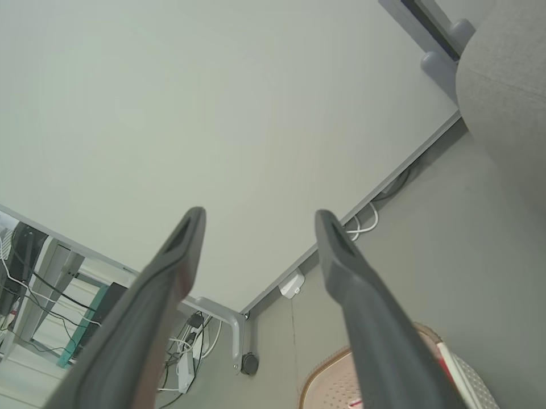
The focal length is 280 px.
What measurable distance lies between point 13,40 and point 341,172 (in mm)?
790

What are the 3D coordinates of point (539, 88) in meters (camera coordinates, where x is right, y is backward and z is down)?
(0.229, -0.234, -0.100)

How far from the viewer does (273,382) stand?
80.5cm

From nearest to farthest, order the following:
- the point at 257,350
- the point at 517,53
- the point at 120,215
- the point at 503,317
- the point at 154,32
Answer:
the point at 517,53, the point at 503,317, the point at 154,32, the point at 120,215, the point at 257,350

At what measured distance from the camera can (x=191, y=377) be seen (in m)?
1.205

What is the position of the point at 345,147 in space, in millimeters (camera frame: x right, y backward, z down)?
(179, -695, -142)

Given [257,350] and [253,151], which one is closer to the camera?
[253,151]

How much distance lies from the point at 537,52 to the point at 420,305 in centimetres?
48.9

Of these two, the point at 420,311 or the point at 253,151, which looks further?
the point at 253,151

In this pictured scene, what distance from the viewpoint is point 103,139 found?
657 millimetres

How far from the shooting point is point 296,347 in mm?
811

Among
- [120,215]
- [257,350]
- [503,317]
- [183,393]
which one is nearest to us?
[503,317]

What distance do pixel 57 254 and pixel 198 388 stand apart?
30.85 inches

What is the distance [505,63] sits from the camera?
0.275 m

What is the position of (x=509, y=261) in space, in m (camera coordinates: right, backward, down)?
(0.415, -0.488, 0.100)

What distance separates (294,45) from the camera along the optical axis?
1.874 feet

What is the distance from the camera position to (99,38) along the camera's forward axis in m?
0.545

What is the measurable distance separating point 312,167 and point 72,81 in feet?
1.924

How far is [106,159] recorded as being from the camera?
68.5cm

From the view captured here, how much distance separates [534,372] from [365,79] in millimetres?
589

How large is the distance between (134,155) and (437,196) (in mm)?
752

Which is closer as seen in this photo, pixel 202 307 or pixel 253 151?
pixel 253 151

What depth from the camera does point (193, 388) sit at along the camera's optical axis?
1175mm
